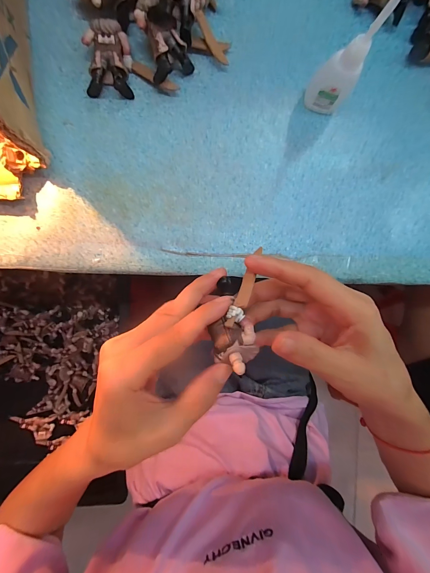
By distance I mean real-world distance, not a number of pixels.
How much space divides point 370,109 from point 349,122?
2.5 cm

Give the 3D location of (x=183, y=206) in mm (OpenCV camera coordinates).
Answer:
(-29, -74, 247)

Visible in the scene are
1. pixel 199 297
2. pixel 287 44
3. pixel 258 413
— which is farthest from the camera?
pixel 258 413

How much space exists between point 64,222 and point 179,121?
13.7cm

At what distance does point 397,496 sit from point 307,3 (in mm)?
478

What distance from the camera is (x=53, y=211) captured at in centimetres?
23.4

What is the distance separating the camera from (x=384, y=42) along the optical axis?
259 mm

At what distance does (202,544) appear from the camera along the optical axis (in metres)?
0.219

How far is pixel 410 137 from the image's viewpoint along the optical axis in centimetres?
26.0

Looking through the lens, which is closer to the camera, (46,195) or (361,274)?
(46,195)

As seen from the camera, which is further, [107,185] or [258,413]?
[258,413]

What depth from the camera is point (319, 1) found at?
249 mm

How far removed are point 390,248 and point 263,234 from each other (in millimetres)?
128

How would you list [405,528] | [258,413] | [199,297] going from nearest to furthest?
[199,297], [405,528], [258,413]

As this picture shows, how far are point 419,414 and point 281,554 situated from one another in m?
0.142

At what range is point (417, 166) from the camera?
0.848ft

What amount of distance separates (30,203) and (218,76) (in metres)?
0.204

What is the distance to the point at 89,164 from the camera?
0.237 metres

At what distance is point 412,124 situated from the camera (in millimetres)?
260

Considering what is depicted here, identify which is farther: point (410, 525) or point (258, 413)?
point (258, 413)

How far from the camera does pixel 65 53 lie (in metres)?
0.233

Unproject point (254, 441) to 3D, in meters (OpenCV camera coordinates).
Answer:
(0.054, 0.216, 0.371)

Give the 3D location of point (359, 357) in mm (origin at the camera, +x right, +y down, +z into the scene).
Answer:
(88, 43, 162)
